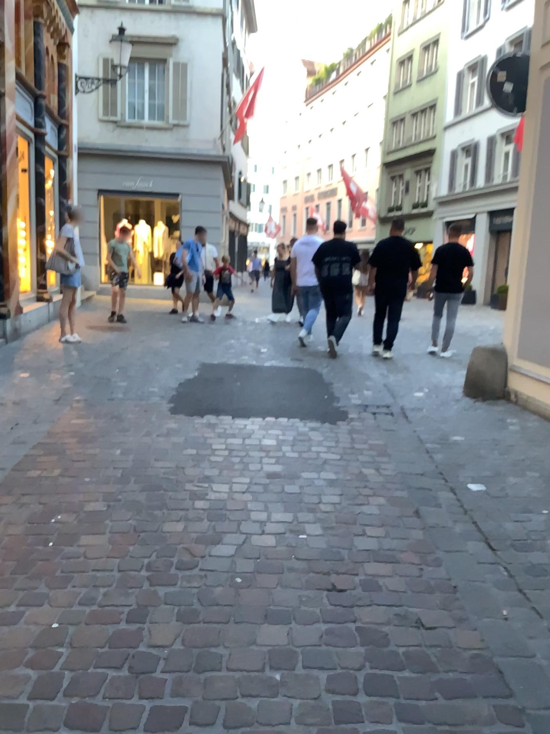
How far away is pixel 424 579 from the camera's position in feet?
7.89

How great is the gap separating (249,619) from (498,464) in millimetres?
2259

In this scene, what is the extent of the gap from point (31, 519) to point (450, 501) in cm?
206

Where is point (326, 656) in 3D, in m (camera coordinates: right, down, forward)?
(0.16, 0.92, 1.89)

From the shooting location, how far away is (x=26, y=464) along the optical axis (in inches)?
138

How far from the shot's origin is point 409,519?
9.70 ft

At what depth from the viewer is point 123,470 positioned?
134 inches

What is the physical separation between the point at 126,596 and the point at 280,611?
0.55 metres

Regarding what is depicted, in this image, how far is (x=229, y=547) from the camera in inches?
101

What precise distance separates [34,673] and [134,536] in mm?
874

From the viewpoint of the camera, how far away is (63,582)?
2.26 metres

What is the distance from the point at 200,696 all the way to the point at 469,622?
98 centimetres

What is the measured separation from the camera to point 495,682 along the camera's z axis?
6.04 ft

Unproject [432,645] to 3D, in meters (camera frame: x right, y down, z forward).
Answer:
(0.51, 0.93, 1.99)

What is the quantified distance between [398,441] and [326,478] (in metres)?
0.94

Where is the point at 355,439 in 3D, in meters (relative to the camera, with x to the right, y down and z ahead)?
(0.56, 0.54, 4.19)

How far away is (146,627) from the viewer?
78.7 inches

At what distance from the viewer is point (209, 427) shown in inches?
169
